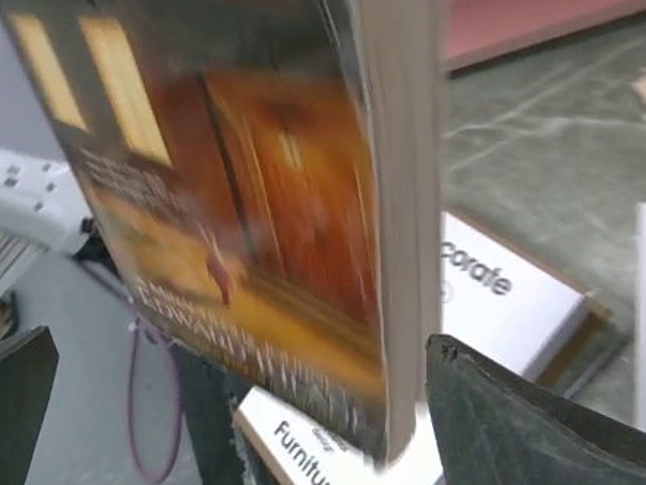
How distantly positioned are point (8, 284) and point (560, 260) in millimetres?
776

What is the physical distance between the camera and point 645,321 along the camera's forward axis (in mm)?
287

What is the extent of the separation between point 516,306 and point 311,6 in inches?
11.44

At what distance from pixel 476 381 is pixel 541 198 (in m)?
0.347

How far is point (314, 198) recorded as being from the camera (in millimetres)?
150

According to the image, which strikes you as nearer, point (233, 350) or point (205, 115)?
point (205, 115)

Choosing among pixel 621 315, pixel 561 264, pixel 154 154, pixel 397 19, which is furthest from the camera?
pixel 561 264

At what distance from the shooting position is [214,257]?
19.2 centimetres

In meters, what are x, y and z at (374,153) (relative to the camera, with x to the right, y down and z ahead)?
(0.010, -0.018, 0.134)

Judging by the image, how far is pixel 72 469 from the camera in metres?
0.653

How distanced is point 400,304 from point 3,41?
2.310 ft

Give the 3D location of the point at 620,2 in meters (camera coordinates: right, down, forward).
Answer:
(0.185, -0.150, 0.423)

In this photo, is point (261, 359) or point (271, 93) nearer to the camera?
point (271, 93)

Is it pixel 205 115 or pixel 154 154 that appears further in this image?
pixel 154 154

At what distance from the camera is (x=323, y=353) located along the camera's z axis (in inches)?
7.44

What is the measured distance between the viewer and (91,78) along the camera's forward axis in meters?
0.169

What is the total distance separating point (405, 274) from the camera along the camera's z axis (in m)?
0.160

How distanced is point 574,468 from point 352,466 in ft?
1.126

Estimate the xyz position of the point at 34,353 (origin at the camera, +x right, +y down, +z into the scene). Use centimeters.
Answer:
(-6.3, 2.4, 13.2)

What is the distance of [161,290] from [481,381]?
0.146m

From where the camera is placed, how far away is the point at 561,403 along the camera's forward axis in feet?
0.339

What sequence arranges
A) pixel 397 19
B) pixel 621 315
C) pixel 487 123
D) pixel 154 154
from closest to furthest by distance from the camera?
pixel 397 19, pixel 154 154, pixel 621 315, pixel 487 123

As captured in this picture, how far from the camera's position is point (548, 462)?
87 mm
